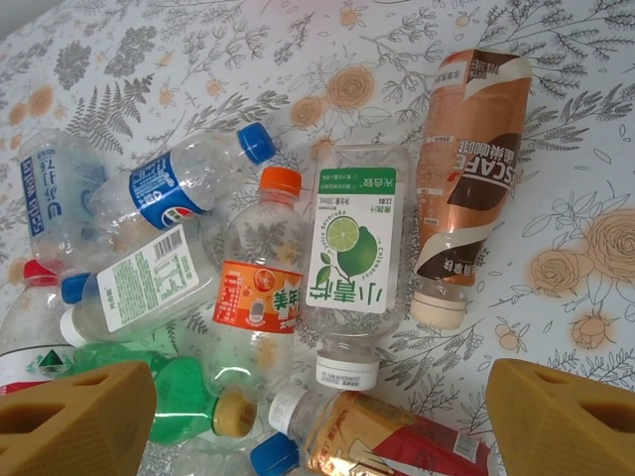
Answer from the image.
I'd like to know the distance between the brown coffee bottle at pixel [466, 169] and the lime-label bottle at pixel [352, 258]. Give it in cm. Number only. -> 8.6
Can you tell me which is farther away, the surface at [45, 435] or the brown coffee bottle at pixel [466, 169]? -> brown coffee bottle at pixel [466, 169]
Where along the depth axis is the orange-capped bottle at pixel [263, 288], counting from the camera, in cm? Number only. -> 25.5
Find the real distance, not the image one, between the surface at [604, 280] and the orange-capped bottle at pixel [263, 288]. Give it in cm. Number only. -> 20.9
Report the point-to-point distance between the surface at [531, 305] and the surface at [567, 86]. Give it in cm. Number only. -> 14.9
